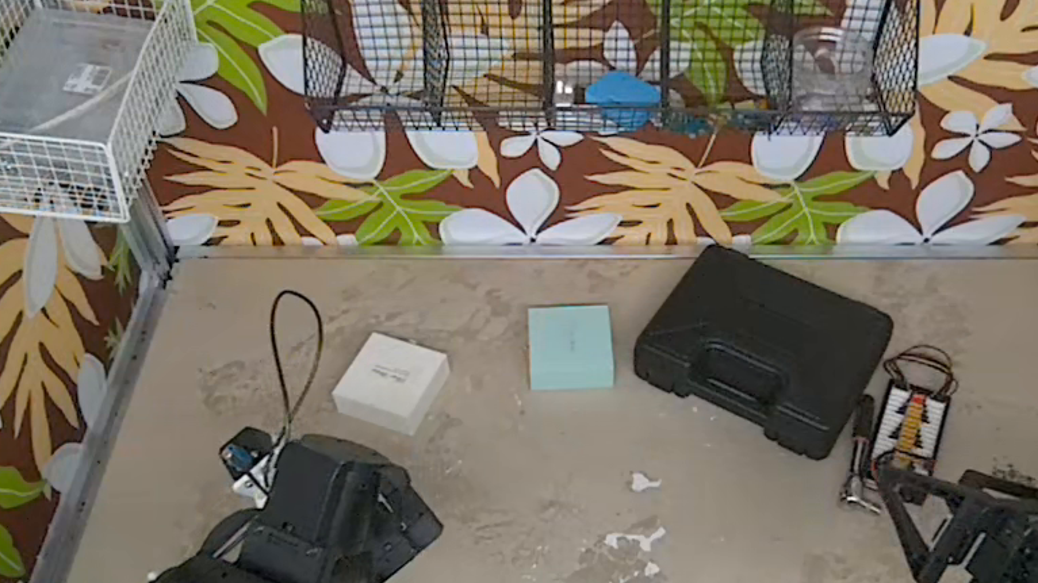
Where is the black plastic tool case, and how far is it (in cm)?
(795, 356), 106.4 cm
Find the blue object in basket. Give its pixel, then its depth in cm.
(623, 100), 95.6 cm
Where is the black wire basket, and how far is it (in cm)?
(552, 20), 99.0 cm
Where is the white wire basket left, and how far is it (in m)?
(48, 87), 0.867 m
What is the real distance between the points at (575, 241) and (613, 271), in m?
0.080
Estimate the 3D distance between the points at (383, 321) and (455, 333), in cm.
8.6
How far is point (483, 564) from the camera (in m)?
0.977
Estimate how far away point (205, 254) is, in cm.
125.9
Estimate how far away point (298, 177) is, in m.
1.191
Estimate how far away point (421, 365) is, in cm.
109.2
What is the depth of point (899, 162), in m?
1.176
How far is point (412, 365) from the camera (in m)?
1.090
